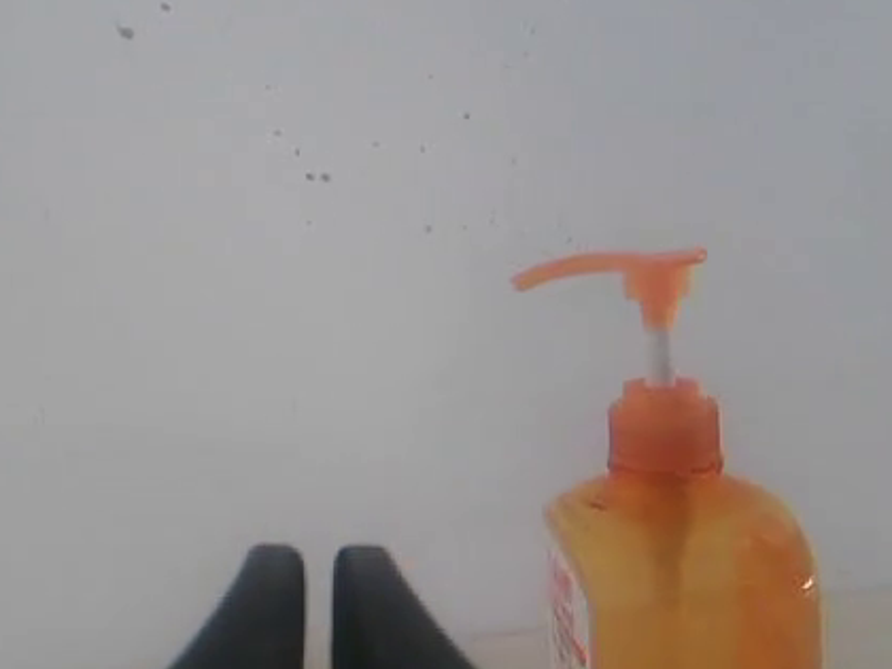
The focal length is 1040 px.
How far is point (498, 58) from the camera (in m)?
0.607
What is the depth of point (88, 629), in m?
0.646
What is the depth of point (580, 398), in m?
0.648
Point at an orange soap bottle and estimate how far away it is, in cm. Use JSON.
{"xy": [695, 619], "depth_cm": 33.4}
